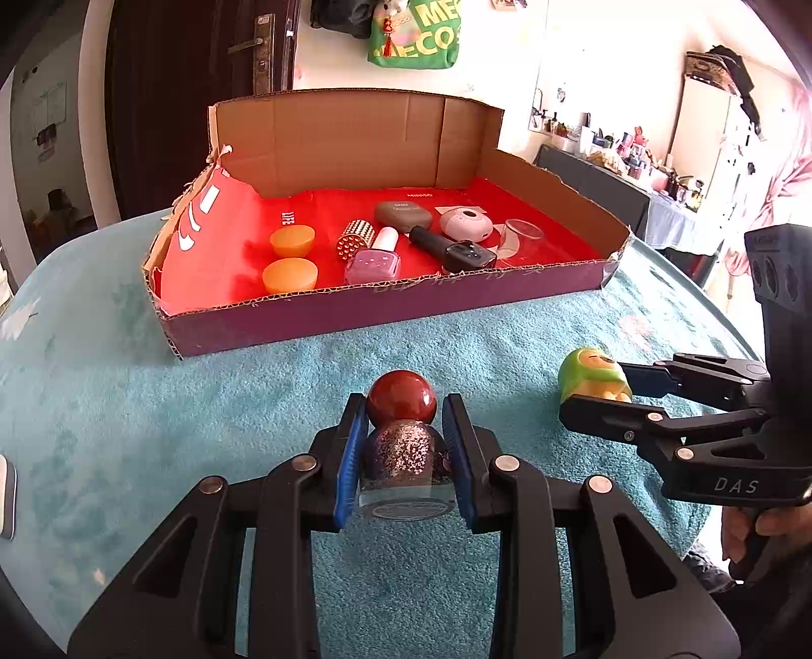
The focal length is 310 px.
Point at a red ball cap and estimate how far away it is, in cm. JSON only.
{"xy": [401, 403], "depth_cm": 10.5}
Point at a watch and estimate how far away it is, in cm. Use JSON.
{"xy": [452, 249], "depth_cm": 23.5}
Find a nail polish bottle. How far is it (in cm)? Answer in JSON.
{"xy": [404, 446], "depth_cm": 8.9}
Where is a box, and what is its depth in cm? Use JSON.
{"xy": [386, 309], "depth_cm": 18.0}
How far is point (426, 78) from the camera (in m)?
0.94
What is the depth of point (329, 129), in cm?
31.2
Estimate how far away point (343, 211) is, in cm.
31.3
